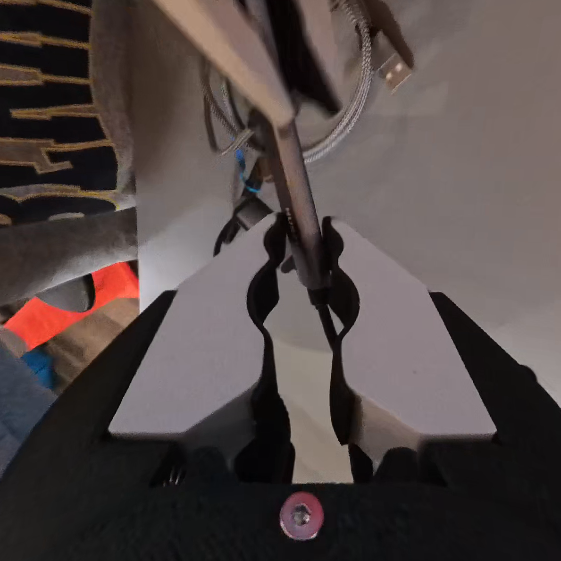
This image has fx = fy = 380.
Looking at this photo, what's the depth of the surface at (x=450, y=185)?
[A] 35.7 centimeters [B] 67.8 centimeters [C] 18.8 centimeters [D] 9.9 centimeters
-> [C]
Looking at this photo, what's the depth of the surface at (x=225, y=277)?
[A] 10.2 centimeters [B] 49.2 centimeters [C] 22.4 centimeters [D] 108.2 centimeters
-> [A]
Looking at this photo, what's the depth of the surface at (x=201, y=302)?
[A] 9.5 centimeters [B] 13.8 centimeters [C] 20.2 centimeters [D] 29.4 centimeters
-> [A]
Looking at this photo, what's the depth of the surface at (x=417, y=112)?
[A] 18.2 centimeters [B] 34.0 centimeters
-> [A]
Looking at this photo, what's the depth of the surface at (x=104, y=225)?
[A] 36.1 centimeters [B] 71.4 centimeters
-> [A]
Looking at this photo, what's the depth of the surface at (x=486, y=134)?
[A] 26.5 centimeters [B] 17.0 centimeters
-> [B]
